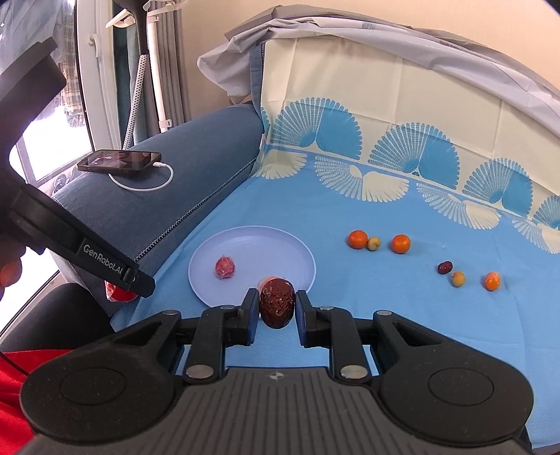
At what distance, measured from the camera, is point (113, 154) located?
0.409 m

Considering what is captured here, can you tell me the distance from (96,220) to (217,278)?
21.3 cm

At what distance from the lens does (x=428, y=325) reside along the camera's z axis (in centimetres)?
33.8

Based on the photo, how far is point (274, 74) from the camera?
689 mm

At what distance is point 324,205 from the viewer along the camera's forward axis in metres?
0.604

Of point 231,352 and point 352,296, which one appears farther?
point 352,296

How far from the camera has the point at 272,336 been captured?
1.106ft

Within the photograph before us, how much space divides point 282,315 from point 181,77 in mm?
1187

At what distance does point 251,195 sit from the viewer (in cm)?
62.7

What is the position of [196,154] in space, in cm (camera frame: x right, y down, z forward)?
(-16.9, -16.8, 50.9)

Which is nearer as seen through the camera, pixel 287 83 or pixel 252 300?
pixel 252 300

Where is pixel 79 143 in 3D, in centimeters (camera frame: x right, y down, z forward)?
(-183.0, -84.5, 179.5)

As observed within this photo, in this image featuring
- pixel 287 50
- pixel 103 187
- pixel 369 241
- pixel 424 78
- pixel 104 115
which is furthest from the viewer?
pixel 104 115

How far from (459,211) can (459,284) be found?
0.293 meters

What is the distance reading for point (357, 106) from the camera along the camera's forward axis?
2.123ft

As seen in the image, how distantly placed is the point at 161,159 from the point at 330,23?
616 millimetres

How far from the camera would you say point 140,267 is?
1.222ft

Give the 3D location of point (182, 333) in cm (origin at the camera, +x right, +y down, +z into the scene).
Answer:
(-3.4, 3.6, 8.6)

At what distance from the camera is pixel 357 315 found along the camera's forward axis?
0.363 metres

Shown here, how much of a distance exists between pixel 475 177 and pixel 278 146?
1.990 ft

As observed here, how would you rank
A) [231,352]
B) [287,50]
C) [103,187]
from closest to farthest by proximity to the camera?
1. [231,352]
2. [103,187]
3. [287,50]

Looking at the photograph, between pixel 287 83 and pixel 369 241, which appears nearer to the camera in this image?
pixel 369 241

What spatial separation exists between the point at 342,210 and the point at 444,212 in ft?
0.922
